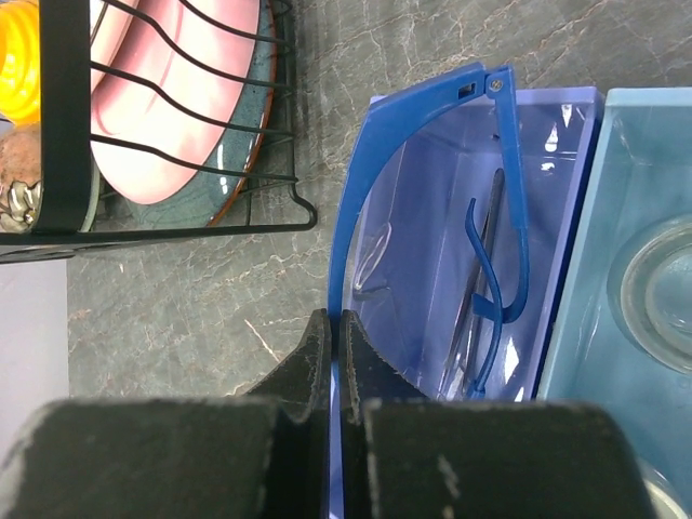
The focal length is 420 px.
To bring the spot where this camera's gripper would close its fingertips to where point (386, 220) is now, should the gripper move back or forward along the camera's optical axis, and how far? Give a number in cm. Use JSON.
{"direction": "forward", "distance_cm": 3.0}

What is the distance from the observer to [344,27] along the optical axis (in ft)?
0.843

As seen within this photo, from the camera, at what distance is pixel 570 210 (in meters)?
0.121

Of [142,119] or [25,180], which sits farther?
[25,180]

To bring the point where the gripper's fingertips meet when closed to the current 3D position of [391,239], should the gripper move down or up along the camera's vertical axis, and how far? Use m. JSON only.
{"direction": "up", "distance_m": 0.030}

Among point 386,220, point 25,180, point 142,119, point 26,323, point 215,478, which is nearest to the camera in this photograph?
point 215,478

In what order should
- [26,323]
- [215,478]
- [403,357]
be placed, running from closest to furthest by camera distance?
[215,478]
[403,357]
[26,323]

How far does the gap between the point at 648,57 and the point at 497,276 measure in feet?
0.344

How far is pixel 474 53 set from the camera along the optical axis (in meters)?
0.208

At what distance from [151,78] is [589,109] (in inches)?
10.23

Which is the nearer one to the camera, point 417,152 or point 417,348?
point 417,152

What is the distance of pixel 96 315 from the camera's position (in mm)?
472

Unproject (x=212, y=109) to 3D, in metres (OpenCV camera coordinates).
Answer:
(-0.079, -0.091, 0.253)

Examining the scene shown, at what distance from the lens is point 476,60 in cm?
20.7

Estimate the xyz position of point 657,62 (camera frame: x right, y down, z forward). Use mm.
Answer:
(122, -77, 163)

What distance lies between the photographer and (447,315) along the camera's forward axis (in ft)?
0.700

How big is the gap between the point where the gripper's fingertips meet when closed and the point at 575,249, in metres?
0.077

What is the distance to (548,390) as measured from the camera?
0.121 metres

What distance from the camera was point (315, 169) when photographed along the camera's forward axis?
0.271 metres

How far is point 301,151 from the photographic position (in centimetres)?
27.9

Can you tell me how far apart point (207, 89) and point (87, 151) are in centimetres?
12.8

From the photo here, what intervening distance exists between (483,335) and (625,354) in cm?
5.7

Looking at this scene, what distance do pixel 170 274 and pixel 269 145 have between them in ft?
0.584

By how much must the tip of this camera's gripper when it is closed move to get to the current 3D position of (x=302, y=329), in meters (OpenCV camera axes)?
(-0.026, 0.025, 0.130)

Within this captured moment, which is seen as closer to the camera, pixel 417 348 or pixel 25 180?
pixel 417 348

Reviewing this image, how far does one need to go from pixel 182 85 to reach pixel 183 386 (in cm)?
24.5

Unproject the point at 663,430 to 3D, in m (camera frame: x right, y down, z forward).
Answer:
(0.122, 0.065, 0.160)
